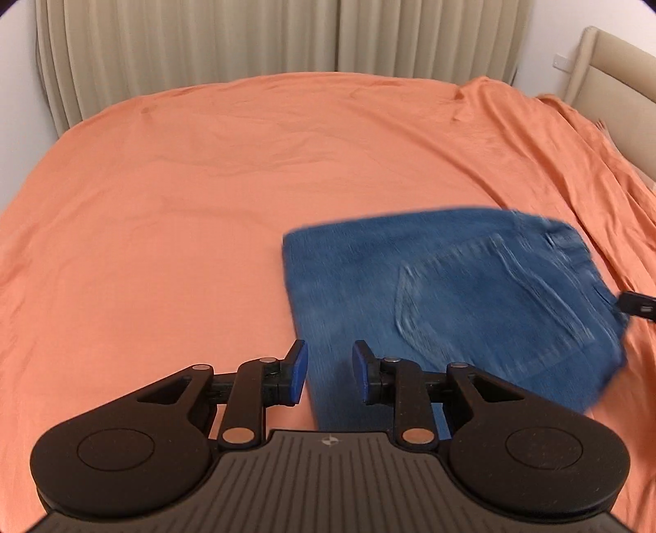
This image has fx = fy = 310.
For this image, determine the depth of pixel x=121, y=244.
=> It's 0.256 m away.
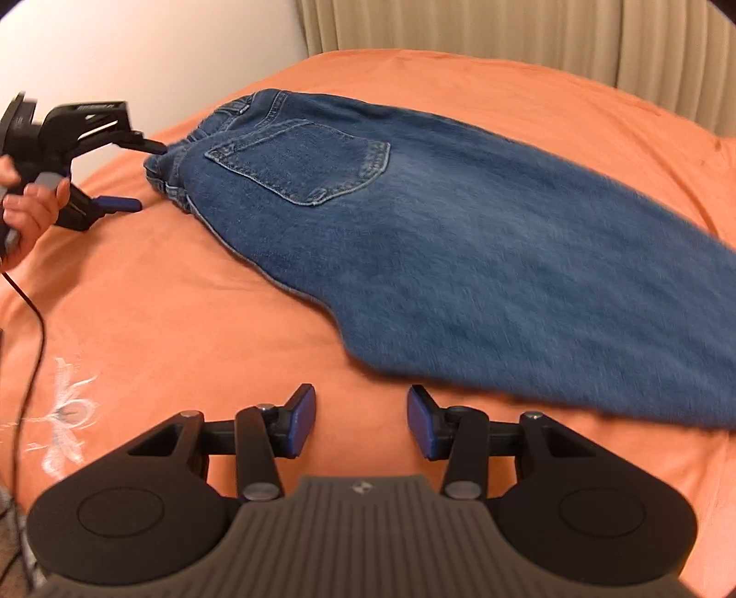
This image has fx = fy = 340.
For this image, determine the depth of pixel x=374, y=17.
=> It's 1.070 m away.
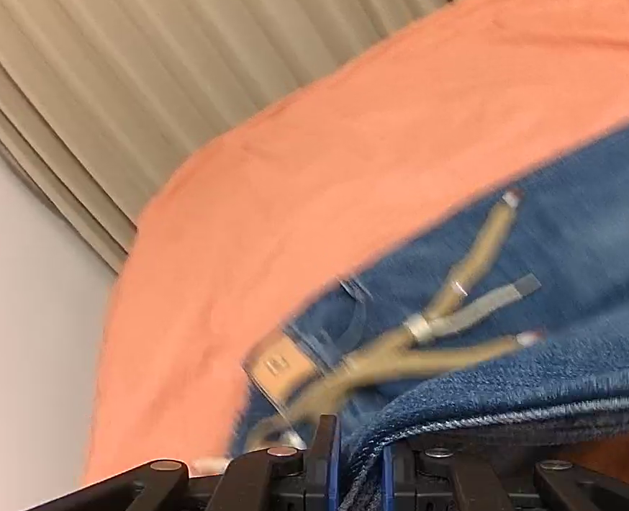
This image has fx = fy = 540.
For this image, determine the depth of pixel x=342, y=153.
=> It's 0.742 m away.
